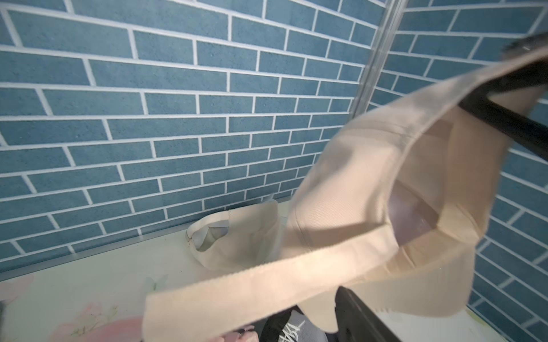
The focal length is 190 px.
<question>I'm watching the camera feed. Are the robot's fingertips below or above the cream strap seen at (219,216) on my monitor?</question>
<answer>below</answer>
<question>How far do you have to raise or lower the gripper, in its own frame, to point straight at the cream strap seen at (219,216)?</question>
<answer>down 11.6 centimeters</answer>
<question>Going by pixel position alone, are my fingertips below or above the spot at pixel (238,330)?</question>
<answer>above</answer>
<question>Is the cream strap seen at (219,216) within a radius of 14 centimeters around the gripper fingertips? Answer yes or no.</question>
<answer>no</answer>
